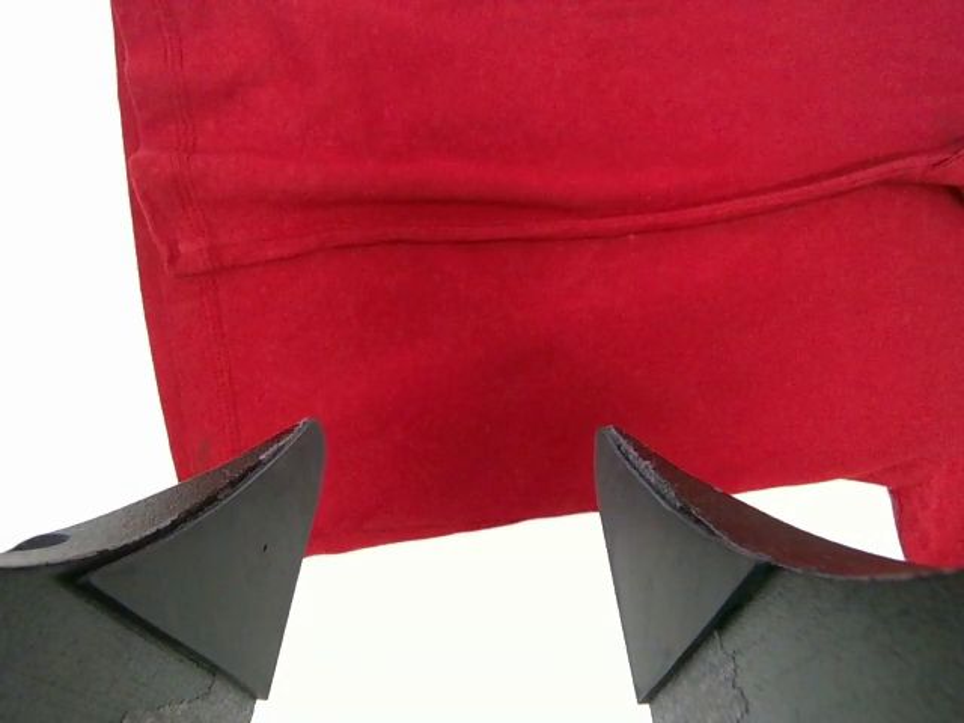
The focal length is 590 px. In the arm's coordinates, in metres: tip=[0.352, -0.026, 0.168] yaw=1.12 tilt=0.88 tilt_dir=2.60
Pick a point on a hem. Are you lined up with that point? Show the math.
Hem: pixel (454, 527)
Where the gripper would land if it went straight down: (440, 397)
Gap right in the picture ≈ 0.007 m
Gap up in the picture ≈ -0.068 m
Picture right, in the arm's axes = (cos(yaw), sin(yaw)) = (cos(1.12), sin(1.12)) = (0.436, 0.900)
Picture up, in the arm's axes = (-sin(yaw), cos(yaw)) = (-0.900, 0.436)
Move = gap right × picture right + gap up × picture up = 0.007 × (0.436, 0.900) + (-0.068) × (-0.900, 0.436) = (0.064, -0.023) m
New position = tip + move = (0.352, -0.026) + (0.064, -0.023) = (0.416, -0.049) m
Distance to move = √(0.064² + (-0.023)²) = 0.068 m
Lined up (within 0.02 m)? 0.068 ≥ 0.02, so no
